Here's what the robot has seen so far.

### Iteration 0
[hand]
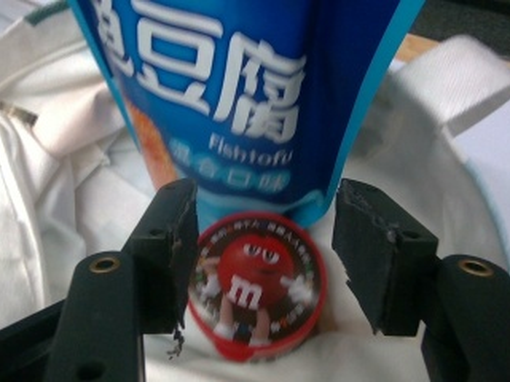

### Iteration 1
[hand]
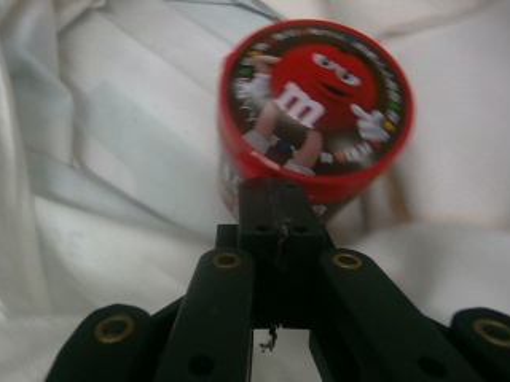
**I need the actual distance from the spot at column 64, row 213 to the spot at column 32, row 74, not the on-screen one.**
About 7.2 centimetres

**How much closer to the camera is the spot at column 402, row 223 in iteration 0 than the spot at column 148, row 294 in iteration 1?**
6.8 centimetres

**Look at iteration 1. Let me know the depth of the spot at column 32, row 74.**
About 15.4 centimetres

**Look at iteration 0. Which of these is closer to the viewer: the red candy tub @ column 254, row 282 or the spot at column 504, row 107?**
The red candy tub @ column 254, row 282

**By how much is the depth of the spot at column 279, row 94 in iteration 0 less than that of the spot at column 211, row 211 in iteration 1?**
4.6 centimetres

